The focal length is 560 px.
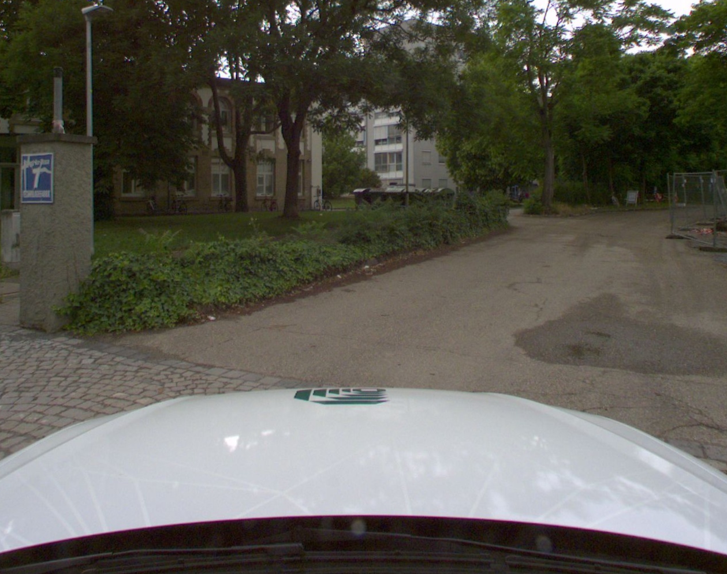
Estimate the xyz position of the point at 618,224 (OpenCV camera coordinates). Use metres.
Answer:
(10.66, -2.69, 24.22)

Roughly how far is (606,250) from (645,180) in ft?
130

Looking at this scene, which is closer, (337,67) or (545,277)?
(545,277)

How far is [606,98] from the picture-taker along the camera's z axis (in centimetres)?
2901

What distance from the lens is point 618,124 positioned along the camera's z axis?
3116cm

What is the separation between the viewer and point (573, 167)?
42035mm

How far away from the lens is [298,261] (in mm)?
8305

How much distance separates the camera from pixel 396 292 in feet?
25.8

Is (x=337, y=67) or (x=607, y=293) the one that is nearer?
(x=607, y=293)

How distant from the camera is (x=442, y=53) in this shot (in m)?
13.6

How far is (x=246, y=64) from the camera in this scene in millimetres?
10340

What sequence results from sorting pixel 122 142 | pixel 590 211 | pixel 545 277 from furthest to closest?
pixel 590 211
pixel 122 142
pixel 545 277

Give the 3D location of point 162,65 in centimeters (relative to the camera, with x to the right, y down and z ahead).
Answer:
(-444, -475, 1143)

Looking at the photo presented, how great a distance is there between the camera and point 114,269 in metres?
5.88

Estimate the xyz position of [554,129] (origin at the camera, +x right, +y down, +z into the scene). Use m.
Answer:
(10.78, -8.82, 31.28)

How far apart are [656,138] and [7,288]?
4239cm

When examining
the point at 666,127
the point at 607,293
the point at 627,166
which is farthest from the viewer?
the point at 627,166

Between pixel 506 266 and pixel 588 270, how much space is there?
1.41 m

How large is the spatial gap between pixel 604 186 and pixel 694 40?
15.9 meters

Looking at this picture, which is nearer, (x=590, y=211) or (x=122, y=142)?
(x=122, y=142)

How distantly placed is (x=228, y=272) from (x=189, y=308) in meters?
1.02

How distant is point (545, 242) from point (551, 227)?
5480 mm

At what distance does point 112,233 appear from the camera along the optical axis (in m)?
15.4
